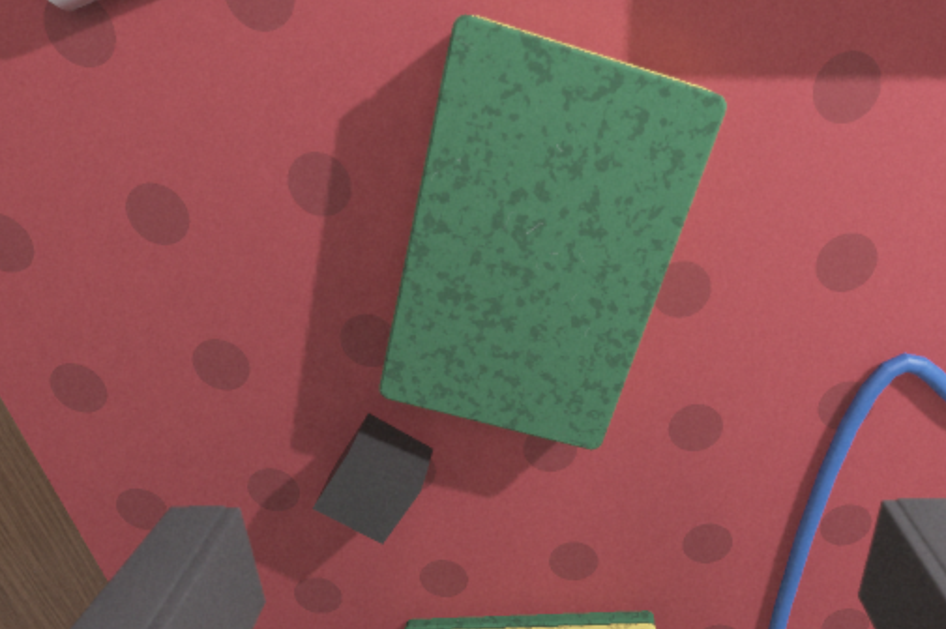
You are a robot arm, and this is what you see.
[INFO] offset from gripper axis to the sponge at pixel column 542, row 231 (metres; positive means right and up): (-0.004, 0.021)
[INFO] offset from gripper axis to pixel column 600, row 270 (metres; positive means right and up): (0.012, 0.010)
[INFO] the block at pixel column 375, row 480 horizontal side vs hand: left
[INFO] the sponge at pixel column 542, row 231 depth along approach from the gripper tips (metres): 0.105
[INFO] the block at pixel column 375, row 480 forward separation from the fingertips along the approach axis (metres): 0.103
